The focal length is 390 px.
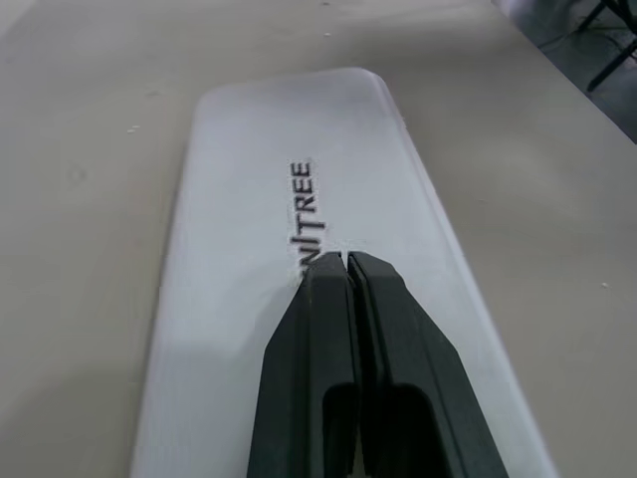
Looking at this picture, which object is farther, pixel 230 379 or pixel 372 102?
pixel 372 102

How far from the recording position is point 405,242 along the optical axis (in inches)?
4.27

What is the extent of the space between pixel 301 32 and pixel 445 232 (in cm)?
22.3

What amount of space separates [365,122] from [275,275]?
71mm

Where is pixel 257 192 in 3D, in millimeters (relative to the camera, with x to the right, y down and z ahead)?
(-19, -15, 124)

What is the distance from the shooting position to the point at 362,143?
136mm

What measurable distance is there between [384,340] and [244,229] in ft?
0.208

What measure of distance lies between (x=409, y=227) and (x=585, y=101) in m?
0.162

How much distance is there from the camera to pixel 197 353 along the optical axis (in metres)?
0.093

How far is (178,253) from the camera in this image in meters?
0.113

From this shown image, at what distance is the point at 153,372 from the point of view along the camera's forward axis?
92 mm

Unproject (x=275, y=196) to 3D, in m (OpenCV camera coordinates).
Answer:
(-0.014, -0.014, 0.123)

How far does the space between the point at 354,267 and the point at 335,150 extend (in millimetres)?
63

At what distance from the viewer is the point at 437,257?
10.5 centimetres

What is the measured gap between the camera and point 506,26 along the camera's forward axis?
264 mm

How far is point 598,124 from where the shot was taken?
0.625 feet

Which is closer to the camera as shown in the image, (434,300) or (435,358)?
(435,358)

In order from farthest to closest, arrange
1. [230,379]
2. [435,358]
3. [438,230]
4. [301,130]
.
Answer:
[301,130] → [438,230] → [230,379] → [435,358]

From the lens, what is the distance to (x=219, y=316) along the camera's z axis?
99 mm

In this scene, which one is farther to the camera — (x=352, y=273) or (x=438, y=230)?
(x=438, y=230)

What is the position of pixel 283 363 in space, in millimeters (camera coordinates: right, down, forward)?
(-6, 20, 63)

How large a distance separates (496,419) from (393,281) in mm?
37

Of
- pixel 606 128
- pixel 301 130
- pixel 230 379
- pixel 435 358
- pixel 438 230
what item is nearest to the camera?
pixel 435 358
